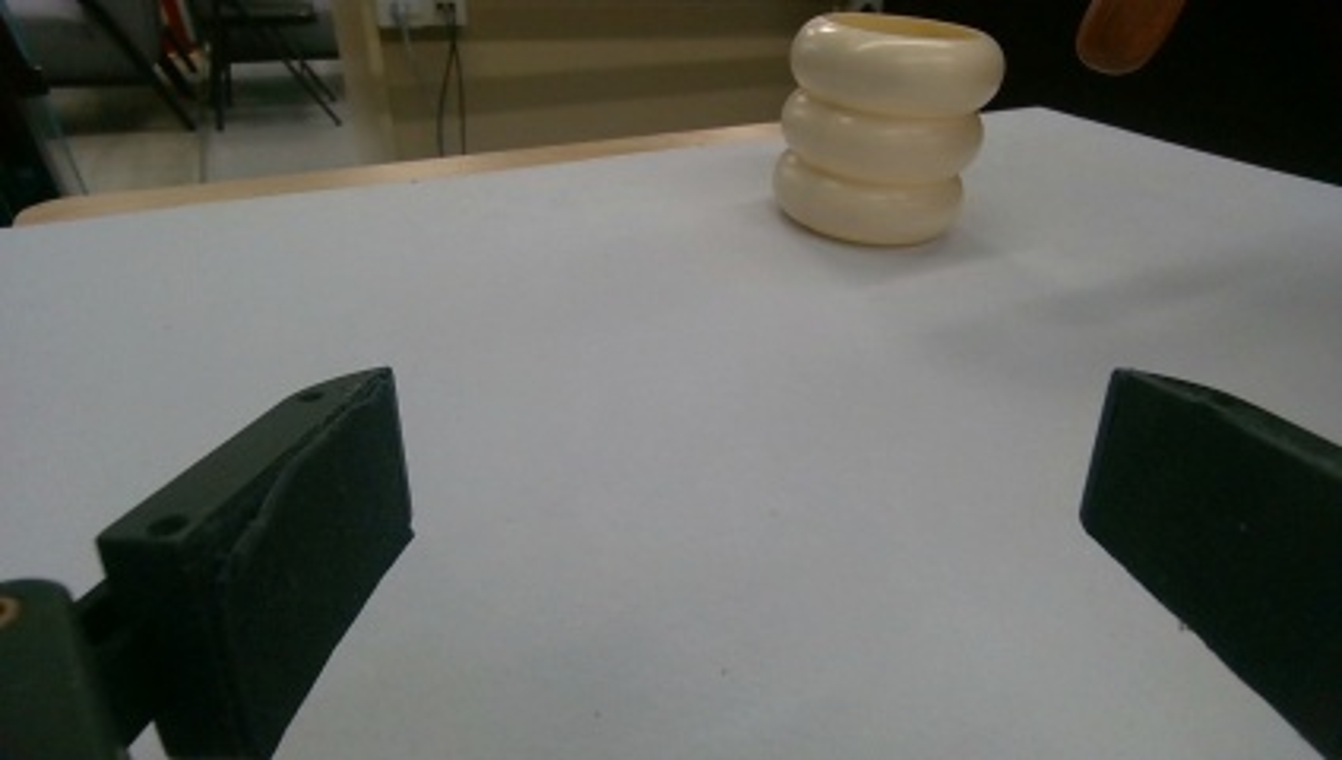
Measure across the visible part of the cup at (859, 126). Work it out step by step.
Real size ≈ 9.7 cm
Opposite edges: (784, 117), (979, 142)
Size in the image = √((979 − 784)² + (142 − 117)²) = 197 px
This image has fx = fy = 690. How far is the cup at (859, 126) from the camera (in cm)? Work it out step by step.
Depth = focal length × real size ÷ size in the image = 690 × 9.7 ÷ 197 = 34.0 cm
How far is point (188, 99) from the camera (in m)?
3.024
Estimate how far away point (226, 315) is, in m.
0.269
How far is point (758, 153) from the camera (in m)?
0.487
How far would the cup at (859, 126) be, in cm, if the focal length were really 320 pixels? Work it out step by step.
Depth = focal length × real size ÷ size in the image = 320 × 9.7 ÷ 197 = 15.8 cm
